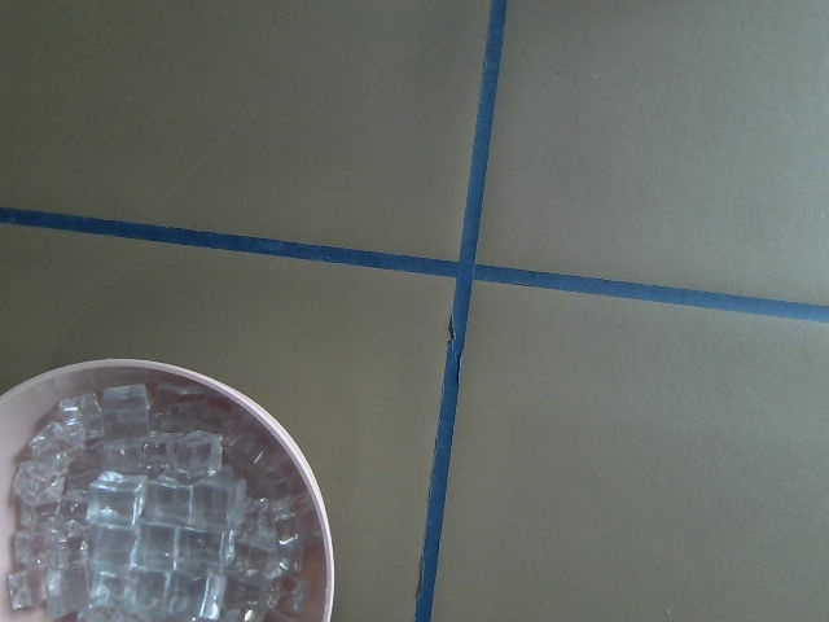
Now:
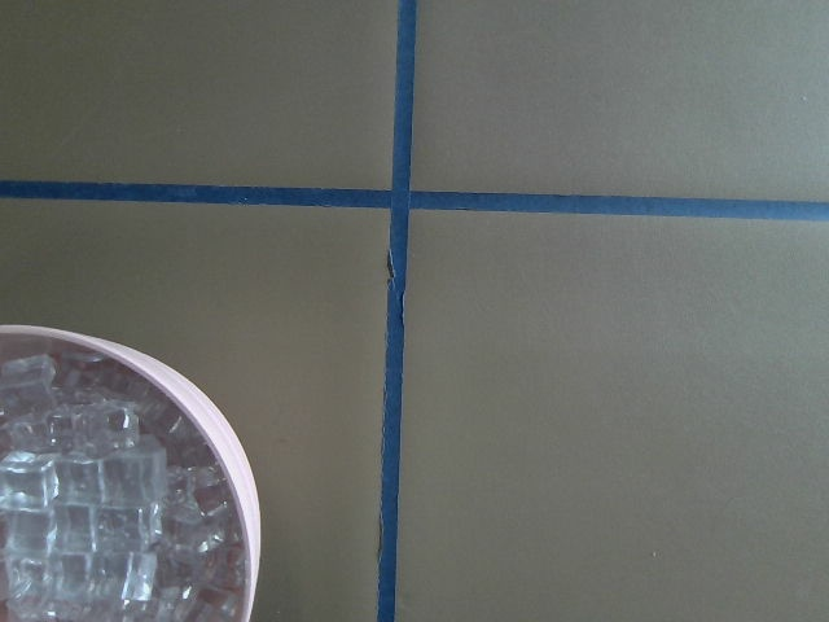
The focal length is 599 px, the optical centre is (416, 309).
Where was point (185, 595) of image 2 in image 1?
[247, 617]
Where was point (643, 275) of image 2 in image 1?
[674, 357]
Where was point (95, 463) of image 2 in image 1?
[186, 488]
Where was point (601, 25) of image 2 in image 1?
[653, 137]
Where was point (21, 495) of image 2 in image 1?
[109, 512]
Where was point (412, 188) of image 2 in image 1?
[477, 262]
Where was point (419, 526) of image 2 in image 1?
[456, 569]
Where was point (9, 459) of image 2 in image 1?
[101, 477]
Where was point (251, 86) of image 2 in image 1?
[343, 159]
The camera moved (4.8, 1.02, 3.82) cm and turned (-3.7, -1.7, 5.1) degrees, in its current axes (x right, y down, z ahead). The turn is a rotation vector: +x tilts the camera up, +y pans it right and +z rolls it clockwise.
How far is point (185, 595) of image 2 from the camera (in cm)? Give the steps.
In image 1: (247, 617)
Lens distortion: small
Without the rotation = (247, 617) rotated by (3.7, 1.7, -5.1) degrees = (296, 580)
Parallax in x = 296 - 185 = 111 px
Pixels from centre = 296 - 416 = -120 px
Depth = (focal length × move right - pixels from centre × move ahead) / parallax = (599 × 4.8 - (-120) × 3.82) / 111 = (2875.2 - (-458.4)) / 111 = 3333.6 / 111 = 30.0 cm
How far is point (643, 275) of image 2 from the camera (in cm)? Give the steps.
In image 1: (674, 357)
Lens distortion: small
Without the rotation = (674, 357) rotated by (3.7, 1.7, -5.1) degrees = (696, 294)
Parallax in x = 696 - 643 = 53 px
Pixels from centre = 696 - 416 = 280 px
Depth = (focal length × move right - pixels from centre × move ahead) / parallax = (599 × 4.8 - 280 × 3.82) / 53 = (2875.2 - 1069.6) / 53 = 1805.6 / 53 = 34.1 cm
